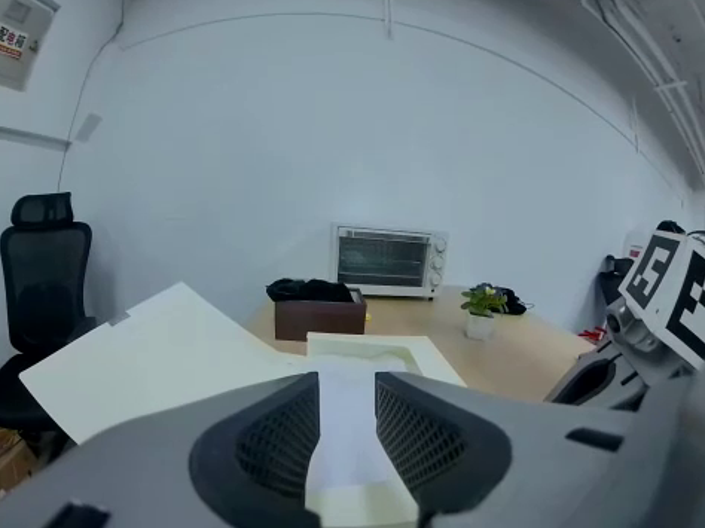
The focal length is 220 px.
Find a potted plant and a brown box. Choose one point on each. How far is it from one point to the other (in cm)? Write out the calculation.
Potted plant: at (485, 299), depth ≈ 49.8 cm
Brown box: at (298, 317), depth ≈ 46.6 cm
Offset across the image ≈ 45.1 cm
Depth offset = 49.8 - 46.6 = 3.2 cm
Straight-line distance = sqrt(offset across the image^2 + depth offset^2) = sqrt(45.1^2 + 3.2^2) = 45.2 cm
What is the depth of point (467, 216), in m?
1.027
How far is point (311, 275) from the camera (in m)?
1.032
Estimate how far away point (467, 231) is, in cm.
104.1
